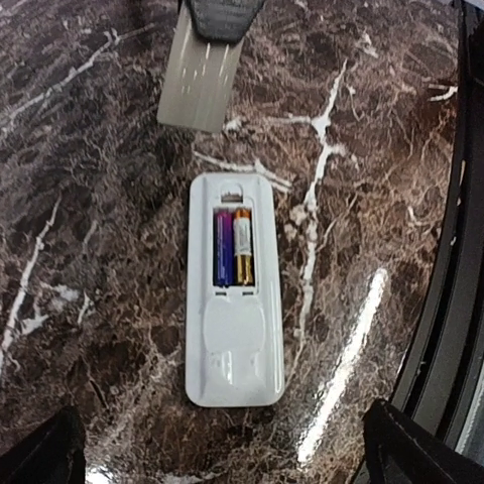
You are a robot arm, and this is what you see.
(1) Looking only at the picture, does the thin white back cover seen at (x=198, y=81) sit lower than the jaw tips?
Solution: No.
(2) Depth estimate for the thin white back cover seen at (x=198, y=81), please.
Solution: ~108 millimetres.
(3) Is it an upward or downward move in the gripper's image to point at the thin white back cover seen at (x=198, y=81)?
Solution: Up.
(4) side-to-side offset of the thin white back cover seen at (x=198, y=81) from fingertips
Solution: Left: 9 millimetres.
